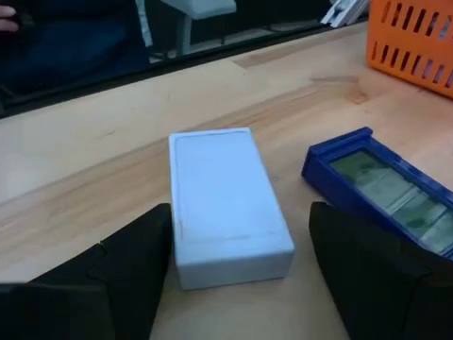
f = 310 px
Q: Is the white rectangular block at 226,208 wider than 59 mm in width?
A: no
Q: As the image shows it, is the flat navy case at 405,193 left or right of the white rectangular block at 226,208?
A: right
